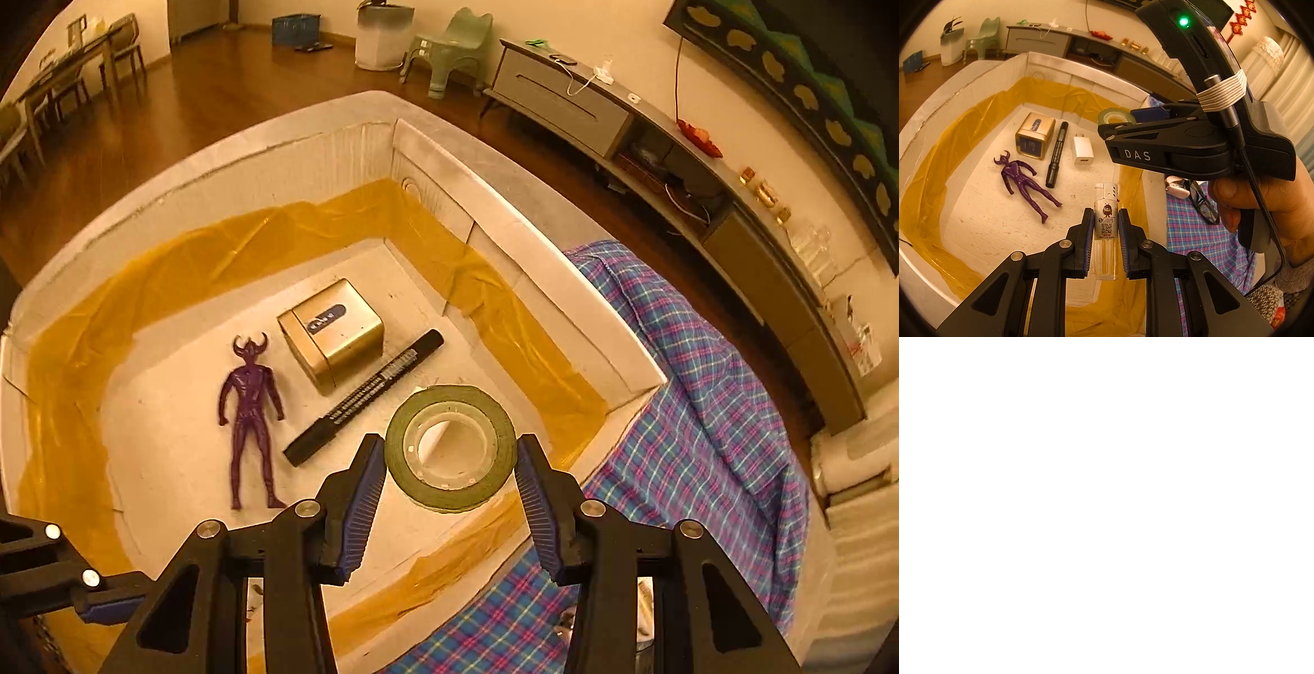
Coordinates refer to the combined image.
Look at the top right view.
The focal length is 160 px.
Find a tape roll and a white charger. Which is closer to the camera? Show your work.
Tape roll: at (1116, 118), depth ~ 18.9 cm
White charger: at (1082, 150), depth ~ 24.6 cm
Depths: 18.9 < 24.6
Answer: tape roll
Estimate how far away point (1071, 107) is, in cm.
27.2
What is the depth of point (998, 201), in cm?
17.4
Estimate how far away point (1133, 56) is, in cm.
111.9
